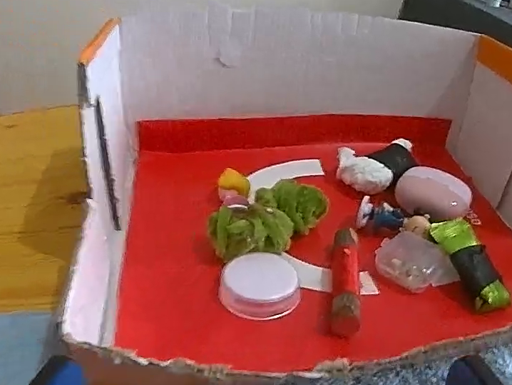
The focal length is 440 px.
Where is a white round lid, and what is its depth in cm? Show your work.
Position in the image: (254, 278)
Opposite edges: (222, 278), (297, 278)
Size in pixels = 297 - 222 = 75 px
Physical size ≈ 3.7 cm
Distance = focal length * physical size / size in pixels = 440 * 3.7 / 75 = 21.7 cm
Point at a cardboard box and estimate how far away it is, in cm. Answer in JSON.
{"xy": [178, 71], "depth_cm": 28.6}
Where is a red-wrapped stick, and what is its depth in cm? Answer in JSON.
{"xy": [344, 251], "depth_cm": 22.8}
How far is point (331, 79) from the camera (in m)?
0.309
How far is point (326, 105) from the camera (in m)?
0.320
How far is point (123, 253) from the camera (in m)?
0.239
